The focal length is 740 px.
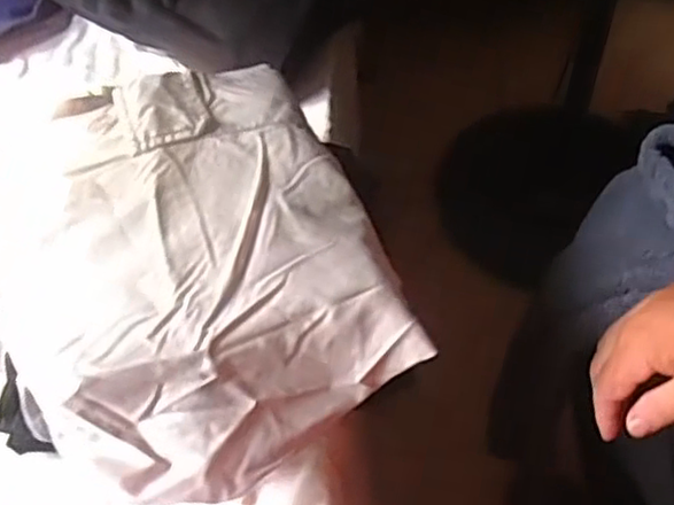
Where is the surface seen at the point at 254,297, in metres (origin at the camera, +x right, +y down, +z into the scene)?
(-0.046, 0.027, 0.439)

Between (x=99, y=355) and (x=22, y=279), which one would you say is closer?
(x=99, y=355)

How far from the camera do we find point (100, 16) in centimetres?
72.5

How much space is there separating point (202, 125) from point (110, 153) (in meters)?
0.06

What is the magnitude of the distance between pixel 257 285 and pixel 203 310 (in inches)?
1.31

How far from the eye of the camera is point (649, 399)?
1.513 feet

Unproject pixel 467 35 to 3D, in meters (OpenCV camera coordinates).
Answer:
(0.254, -0.417, 1.421)

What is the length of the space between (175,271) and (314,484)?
16.2 cm

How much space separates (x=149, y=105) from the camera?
51.8 centimetres

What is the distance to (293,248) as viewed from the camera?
1.498 feet

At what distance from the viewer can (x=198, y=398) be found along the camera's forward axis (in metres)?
0.42

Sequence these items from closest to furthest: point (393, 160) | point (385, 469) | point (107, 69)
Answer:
point (107, 69) → point (385, 469) → point (393, 160)

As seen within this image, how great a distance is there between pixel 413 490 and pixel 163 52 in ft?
1.88

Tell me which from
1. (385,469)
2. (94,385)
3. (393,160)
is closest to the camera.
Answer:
(94,385)

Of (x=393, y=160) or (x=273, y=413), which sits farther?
(x=393, y=160)

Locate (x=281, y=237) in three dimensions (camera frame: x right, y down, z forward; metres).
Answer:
(-0.032, -0.009, 0.460)

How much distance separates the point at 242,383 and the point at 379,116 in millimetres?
840

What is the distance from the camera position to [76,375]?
0.42m

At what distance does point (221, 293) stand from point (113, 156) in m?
0.14

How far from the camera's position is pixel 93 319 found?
44.0 centimetres

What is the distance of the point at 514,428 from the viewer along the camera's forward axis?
671mm

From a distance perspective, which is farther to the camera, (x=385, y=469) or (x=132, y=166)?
(x=385, y=469)

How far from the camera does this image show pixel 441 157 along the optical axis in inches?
47.97
